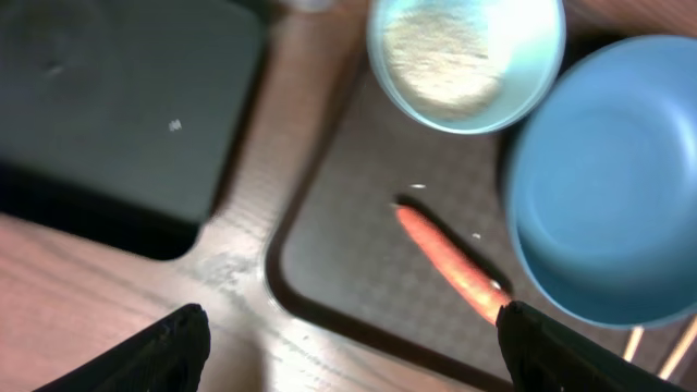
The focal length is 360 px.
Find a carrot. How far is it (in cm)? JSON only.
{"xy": [468, 279], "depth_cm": 26.3}
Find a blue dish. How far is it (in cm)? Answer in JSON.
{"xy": [601, 190], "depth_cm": 28.6}
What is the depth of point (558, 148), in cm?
27.7
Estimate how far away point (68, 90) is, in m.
0.242
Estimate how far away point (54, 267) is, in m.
0.260
